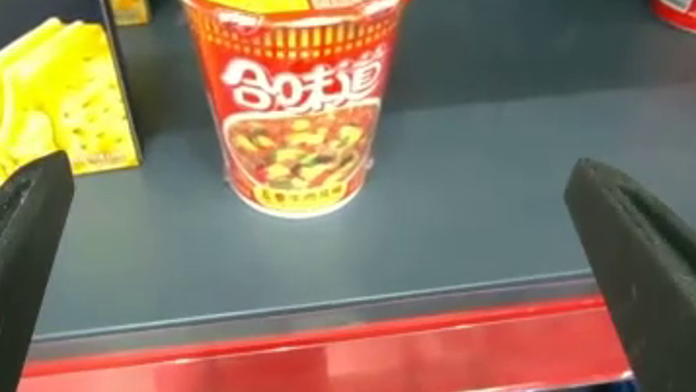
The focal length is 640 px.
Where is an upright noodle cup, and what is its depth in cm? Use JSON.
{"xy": [299, 69], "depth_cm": 22.9}
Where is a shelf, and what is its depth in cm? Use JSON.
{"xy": [484, 252], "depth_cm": 27.9}
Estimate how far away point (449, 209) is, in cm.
29.8
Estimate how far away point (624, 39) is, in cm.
40.0
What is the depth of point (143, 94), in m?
0.372
